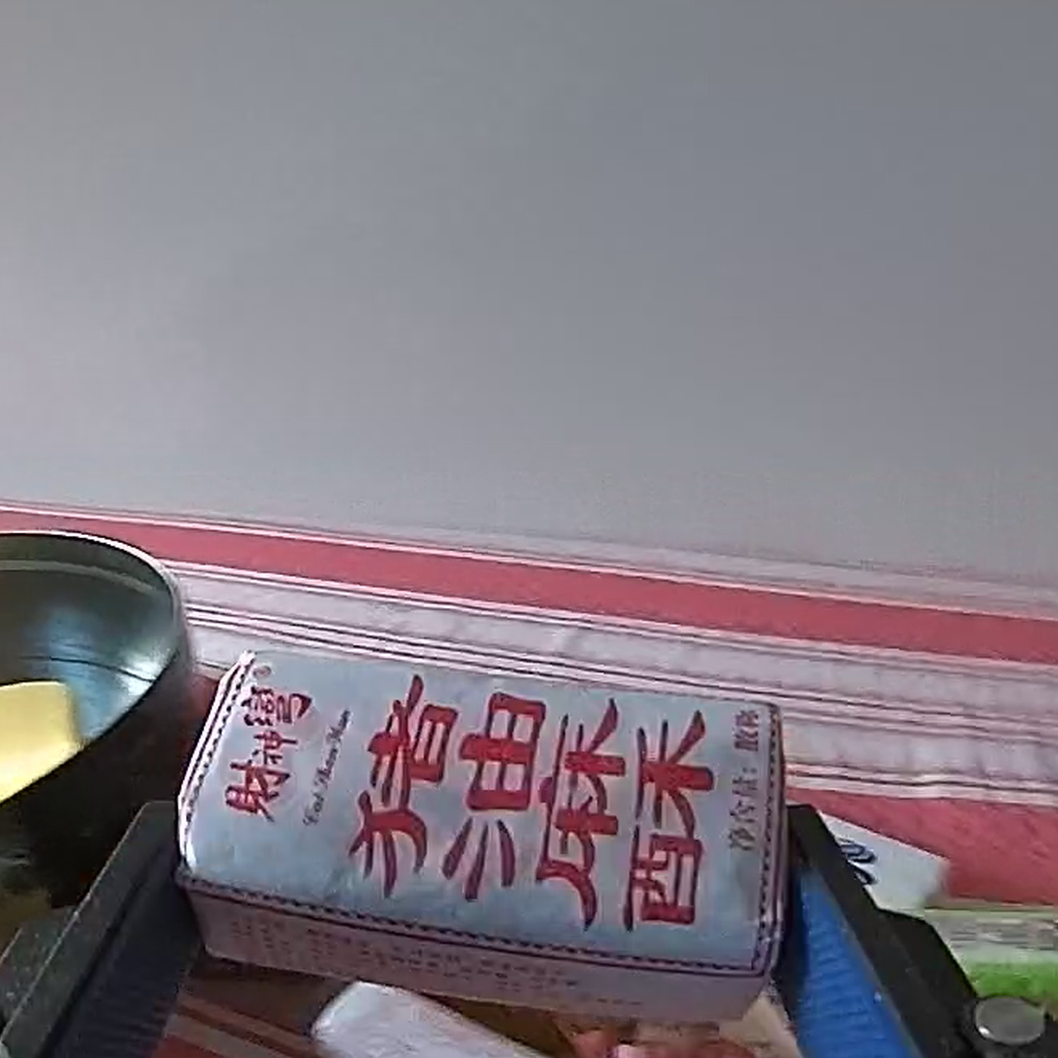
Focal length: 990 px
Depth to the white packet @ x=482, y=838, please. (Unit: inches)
It's about 3.9 inches away.
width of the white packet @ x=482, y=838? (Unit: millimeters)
I'd put it at 36 millimeters.
